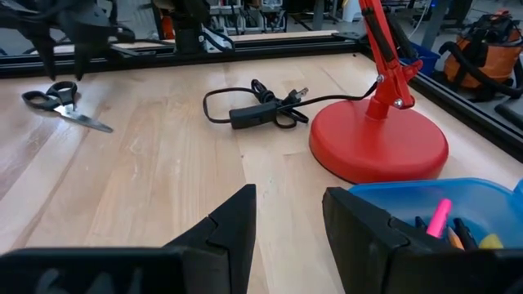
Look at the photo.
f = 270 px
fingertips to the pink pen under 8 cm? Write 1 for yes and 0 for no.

0

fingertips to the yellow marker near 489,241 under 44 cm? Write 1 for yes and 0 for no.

1

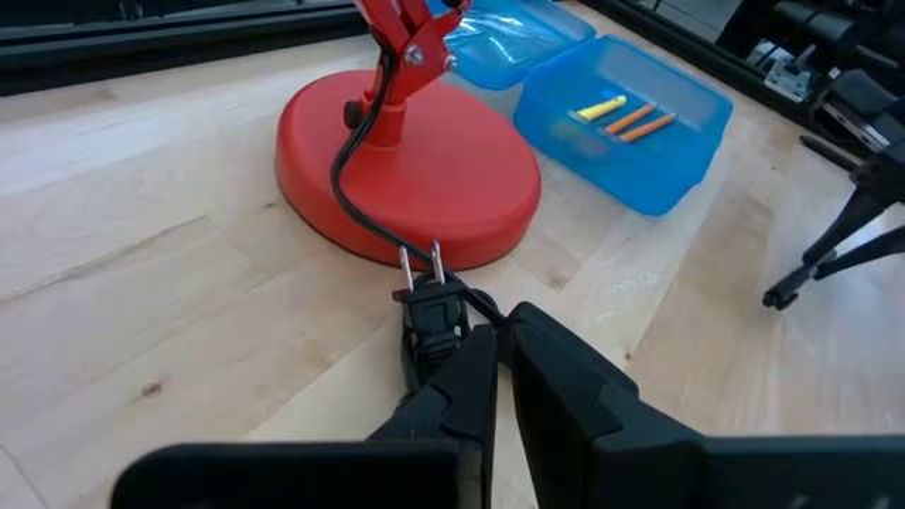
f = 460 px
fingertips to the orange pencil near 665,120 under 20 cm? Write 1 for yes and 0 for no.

0

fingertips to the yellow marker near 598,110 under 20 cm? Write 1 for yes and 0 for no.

0

